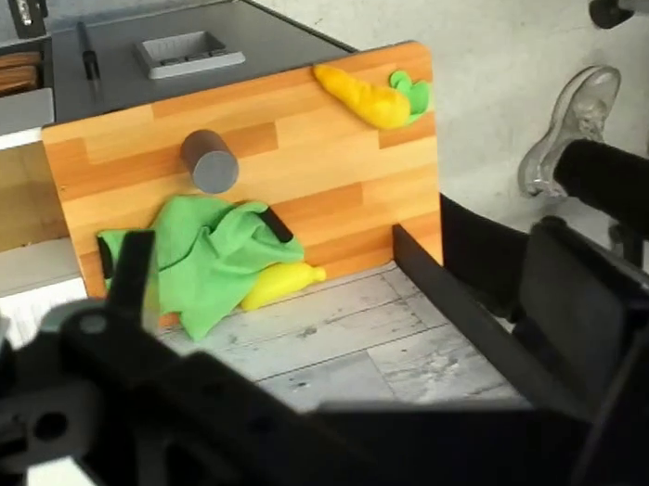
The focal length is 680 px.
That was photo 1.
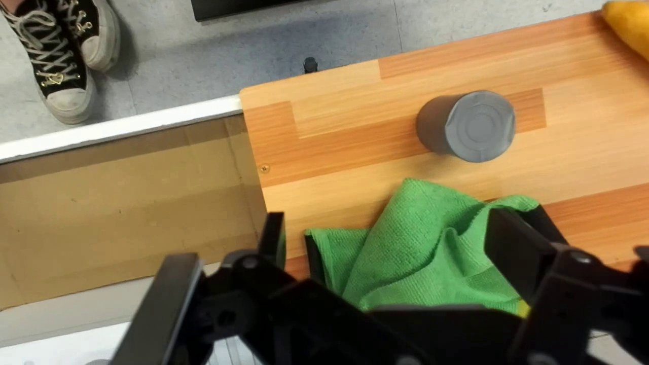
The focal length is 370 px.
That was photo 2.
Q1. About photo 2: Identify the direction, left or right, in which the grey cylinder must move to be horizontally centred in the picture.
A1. Left.

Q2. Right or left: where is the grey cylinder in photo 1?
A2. Left.

